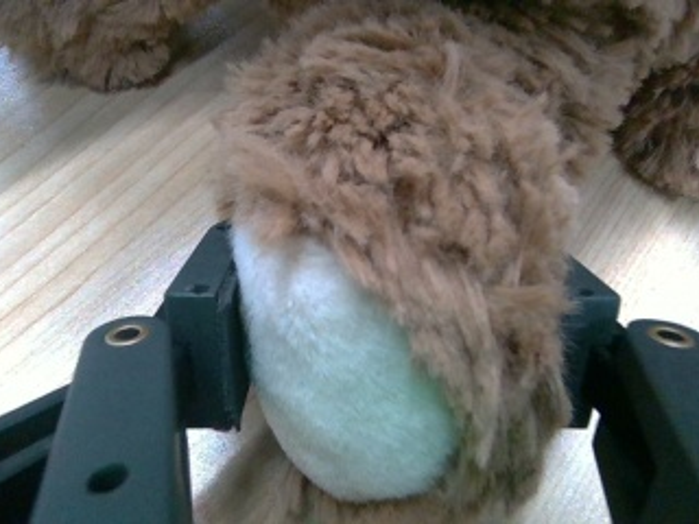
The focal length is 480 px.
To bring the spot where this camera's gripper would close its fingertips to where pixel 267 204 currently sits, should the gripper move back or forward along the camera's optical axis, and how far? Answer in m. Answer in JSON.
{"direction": "back", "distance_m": 0.040}

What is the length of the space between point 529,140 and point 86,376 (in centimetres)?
7.1

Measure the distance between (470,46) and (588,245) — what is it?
66mm

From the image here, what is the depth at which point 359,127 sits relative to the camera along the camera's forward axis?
72 mm

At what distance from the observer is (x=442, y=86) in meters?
0.074

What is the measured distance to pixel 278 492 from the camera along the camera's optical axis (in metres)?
0.092

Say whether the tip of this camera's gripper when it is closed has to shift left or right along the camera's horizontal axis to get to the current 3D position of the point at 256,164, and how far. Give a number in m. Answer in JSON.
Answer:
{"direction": "left", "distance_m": 0.022}

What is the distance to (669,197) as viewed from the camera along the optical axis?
0.129 meters

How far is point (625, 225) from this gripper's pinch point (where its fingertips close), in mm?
67

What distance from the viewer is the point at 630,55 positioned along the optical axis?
88 mm

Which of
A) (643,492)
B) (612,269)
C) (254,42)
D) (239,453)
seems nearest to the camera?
(643,492)

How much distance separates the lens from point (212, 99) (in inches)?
5.46

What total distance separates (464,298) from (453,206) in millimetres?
13

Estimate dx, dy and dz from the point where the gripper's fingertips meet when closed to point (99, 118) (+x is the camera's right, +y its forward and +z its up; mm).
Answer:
(-79, 22, 43)

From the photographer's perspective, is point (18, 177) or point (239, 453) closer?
point (239, 453)

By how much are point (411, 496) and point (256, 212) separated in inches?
2.04

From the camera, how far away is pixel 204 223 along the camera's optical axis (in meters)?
0.119

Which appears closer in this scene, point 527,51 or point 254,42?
point 527,51

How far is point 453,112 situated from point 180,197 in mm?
79

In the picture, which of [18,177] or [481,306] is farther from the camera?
[18,177]

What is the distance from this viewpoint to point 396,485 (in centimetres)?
7.0

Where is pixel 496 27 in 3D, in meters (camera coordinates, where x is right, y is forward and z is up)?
(0.026, 0.084, 0.041)

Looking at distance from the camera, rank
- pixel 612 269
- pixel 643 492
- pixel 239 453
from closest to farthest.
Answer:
1. pixel 643 492
2. pixel 239 453
3. pixel 612 269

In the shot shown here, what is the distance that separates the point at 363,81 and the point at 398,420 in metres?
0.052

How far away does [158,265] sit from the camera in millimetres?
113

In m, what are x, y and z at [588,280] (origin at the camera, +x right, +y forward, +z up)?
(0.039, 0.079, -0.003)

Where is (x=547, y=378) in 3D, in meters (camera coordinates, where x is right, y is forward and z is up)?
(0.028, 0.068, -0.017)
